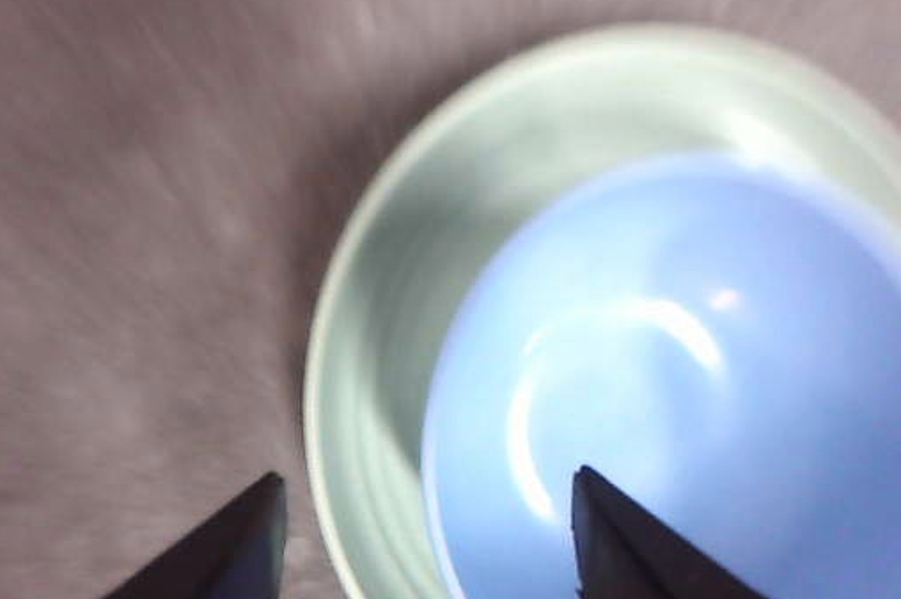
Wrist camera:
(1) Lateral offset direction of the blue bowl at x=712, y=334 relative to the TCP: left or right?
Solution: Right.
(2) The blue bowl at x=712, y=334 — how far ahead of the fingertips along the approach axis? Roughly is fine.
Solution: Around 12 centimetres.
